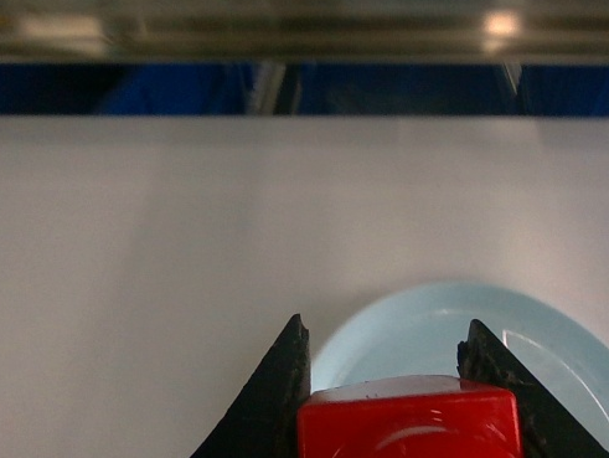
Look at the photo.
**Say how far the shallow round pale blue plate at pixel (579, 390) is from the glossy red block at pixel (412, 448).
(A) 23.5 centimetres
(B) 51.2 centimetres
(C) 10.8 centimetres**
A

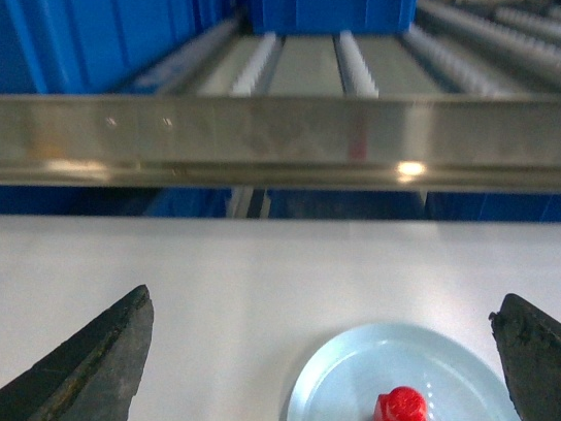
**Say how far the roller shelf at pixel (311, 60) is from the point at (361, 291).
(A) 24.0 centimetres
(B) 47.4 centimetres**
B

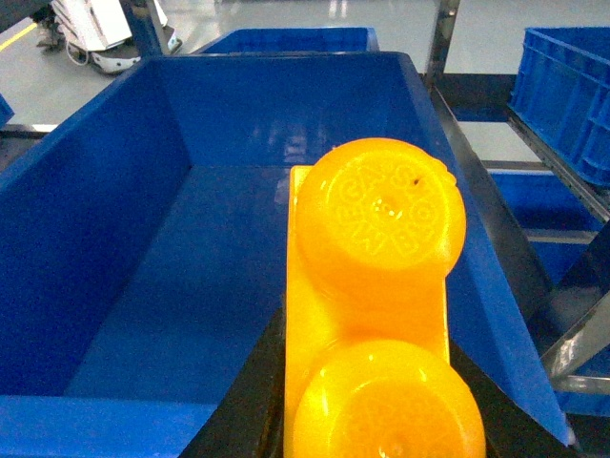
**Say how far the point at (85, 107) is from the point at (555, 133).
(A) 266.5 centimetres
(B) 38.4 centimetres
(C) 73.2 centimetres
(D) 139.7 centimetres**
C

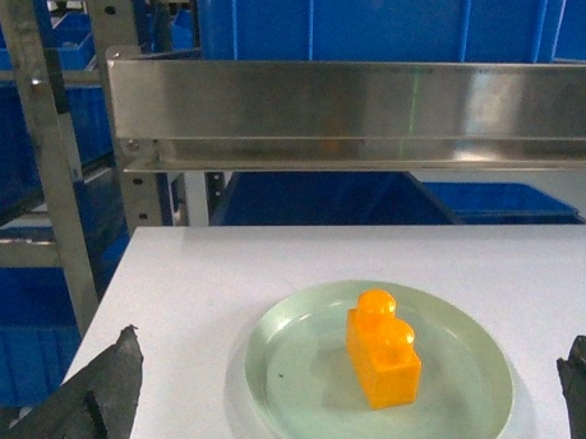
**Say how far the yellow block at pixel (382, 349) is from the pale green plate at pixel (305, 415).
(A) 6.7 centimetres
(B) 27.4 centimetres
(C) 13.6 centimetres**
A

